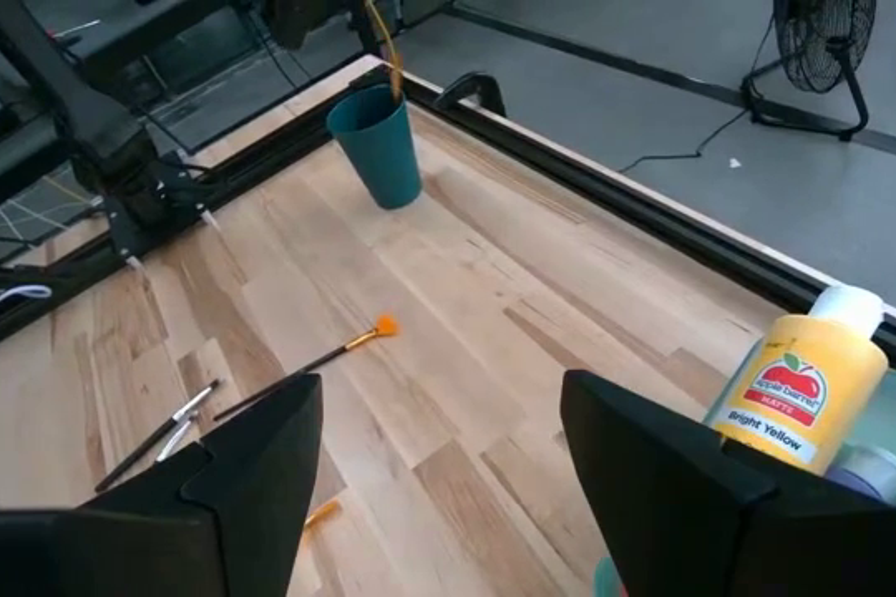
Question: Which side of the dark teal cup is the midpoint between the yellow bottle @ (808,378) and the dark teal cup, left or right?
A: right
B: left
Answer: A

Question: Turn this photo 90° to the right: does the yellow bottle @ (808,378) end up below or above the dark teal cup?
A: below
B: above
Answer: A

Question: A curtain is raised over the photo from its bottom edge. Which of the yellow bottle @ (808,378) or the dark teal cup gets covered first?
A: the dark teal cup
B: the yellow bottle
Answer: B

